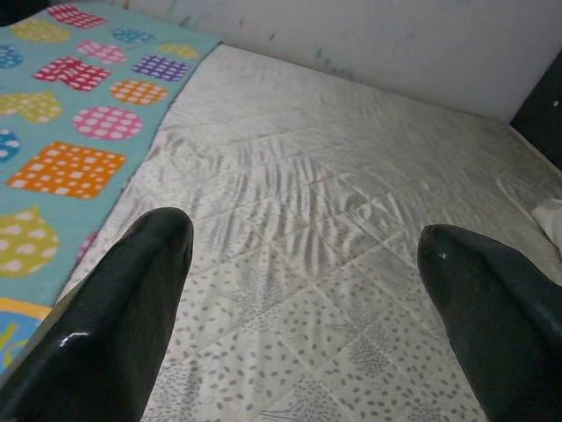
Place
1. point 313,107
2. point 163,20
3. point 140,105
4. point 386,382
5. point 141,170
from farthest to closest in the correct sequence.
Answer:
point 163,20 > point 313,107 > point 140,105 > point 141,170 > point 386,382

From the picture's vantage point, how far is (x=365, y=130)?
100.2 cm

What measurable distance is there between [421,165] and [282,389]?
719mm

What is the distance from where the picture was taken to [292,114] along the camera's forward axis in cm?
95.3

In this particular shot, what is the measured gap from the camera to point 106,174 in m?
0.59

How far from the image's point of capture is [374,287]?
0.55m

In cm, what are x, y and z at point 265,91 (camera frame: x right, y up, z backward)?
(-5.0, 34.7, -102.3)

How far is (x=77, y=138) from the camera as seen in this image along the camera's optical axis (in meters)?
0.65

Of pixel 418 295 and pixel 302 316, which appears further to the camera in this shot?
pixel 418 295

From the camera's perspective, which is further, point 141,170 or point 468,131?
point 468,131

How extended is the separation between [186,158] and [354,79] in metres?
0.90

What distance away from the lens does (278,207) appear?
64.2 cm

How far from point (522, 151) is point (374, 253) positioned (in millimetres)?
964

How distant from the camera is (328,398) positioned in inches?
15.86

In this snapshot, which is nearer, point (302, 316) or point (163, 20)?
point (302, 316)

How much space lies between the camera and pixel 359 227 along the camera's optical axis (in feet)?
2.16

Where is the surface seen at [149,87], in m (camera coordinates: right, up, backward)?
(-0.320, 0.301, -0.853)

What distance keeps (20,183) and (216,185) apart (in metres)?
0.29

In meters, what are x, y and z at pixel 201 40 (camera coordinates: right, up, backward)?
(-0.272, 0.573, -1.183)

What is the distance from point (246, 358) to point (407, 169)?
654 millimetres

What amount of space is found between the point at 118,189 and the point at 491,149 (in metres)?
1.13

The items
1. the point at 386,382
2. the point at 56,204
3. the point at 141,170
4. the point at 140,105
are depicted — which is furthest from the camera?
the point at 140,105

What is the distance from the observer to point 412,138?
1.06 m
